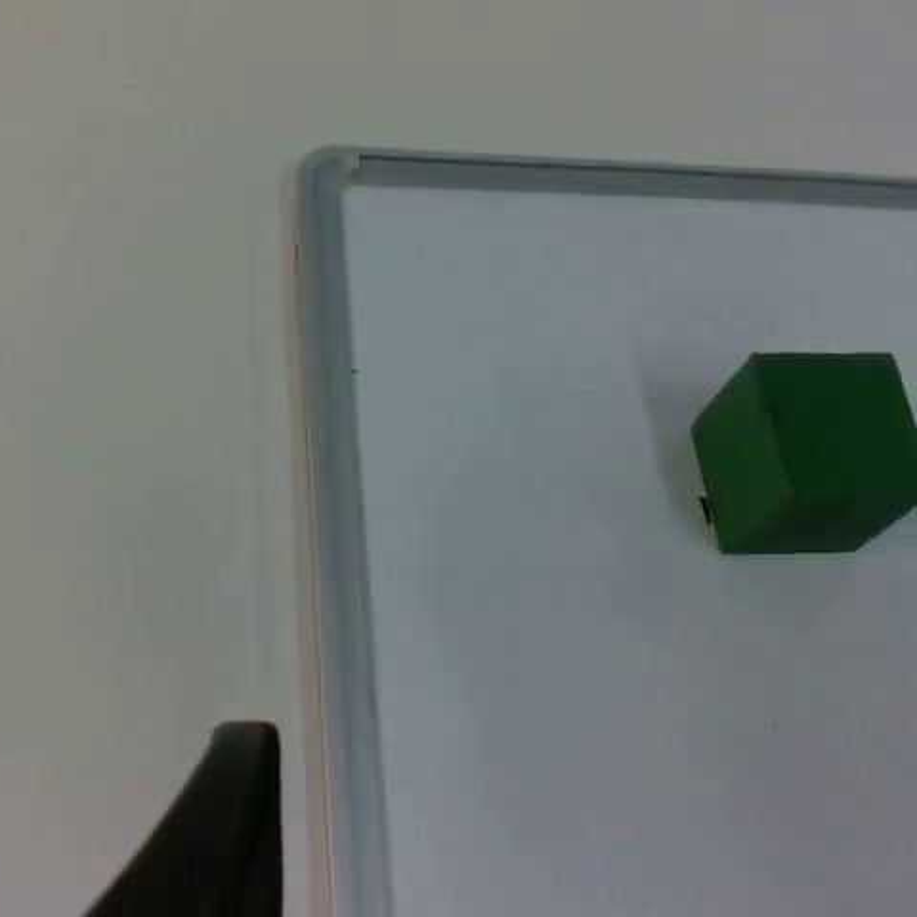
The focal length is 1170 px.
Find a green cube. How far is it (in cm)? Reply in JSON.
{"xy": [805, 440], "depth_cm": 35.9}
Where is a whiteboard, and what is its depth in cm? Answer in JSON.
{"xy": [593, 715], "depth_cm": 36.8}
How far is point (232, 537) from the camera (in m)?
0.378
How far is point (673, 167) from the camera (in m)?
0.475
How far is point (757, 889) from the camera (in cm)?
35.3
